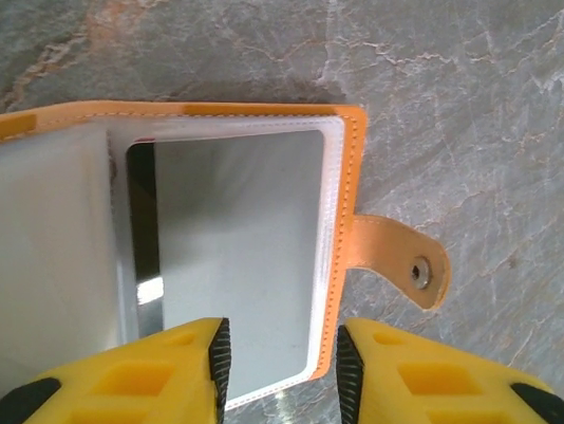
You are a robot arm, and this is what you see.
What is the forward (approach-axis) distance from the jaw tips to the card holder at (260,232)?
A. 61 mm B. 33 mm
B. 33 mm
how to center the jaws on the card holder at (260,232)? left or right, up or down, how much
left 7 mm / up 7 mm
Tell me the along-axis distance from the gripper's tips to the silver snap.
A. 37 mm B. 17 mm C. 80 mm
A. 37 mm
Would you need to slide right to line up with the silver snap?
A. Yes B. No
A. Yes
